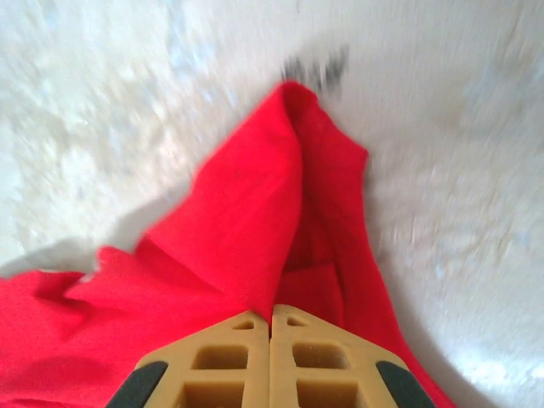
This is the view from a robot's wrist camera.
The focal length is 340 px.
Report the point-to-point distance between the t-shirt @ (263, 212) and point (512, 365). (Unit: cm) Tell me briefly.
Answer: It's about 11.1 centimetres.
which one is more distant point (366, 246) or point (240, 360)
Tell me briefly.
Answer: That's point (366, 246).
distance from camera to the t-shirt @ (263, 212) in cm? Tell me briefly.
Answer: Somewhere near 13.5 centimetres.
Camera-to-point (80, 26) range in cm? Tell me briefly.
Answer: The depth is 21.2 centimetres.
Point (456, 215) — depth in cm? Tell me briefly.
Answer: 12.6 centimetres from the camera.
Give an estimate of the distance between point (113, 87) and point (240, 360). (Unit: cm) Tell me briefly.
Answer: I'd say 19.2 centimetres.
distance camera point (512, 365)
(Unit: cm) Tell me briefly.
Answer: I'd estimate 12.6 centimetres.
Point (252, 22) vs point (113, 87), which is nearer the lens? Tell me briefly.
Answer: Pretty sure it's point (252, 22).
